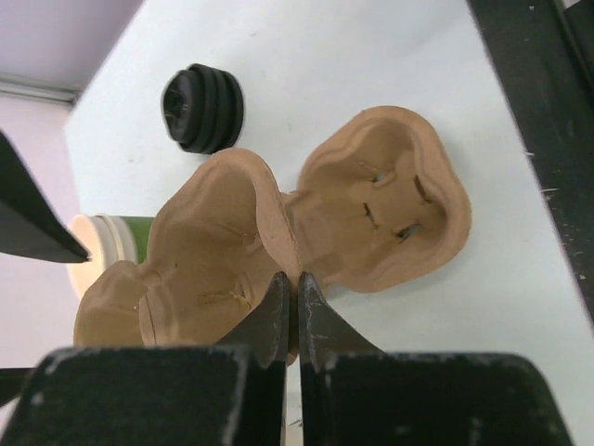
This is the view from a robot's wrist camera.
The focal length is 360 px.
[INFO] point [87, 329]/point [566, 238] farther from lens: Point [87, 329]
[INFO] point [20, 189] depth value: 11.6 cm
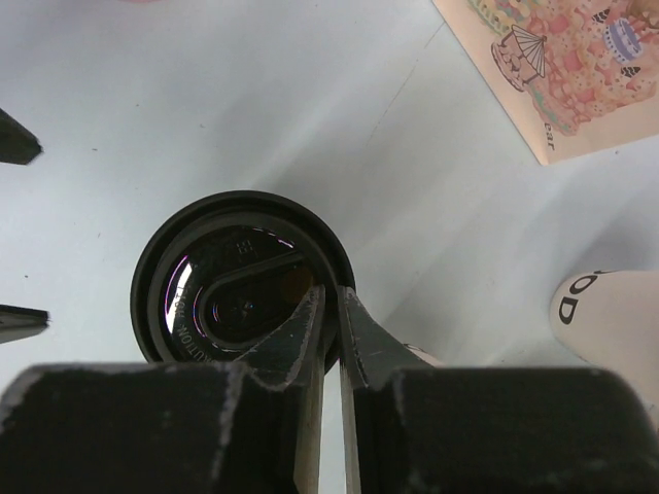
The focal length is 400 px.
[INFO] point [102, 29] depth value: 25.8 cm
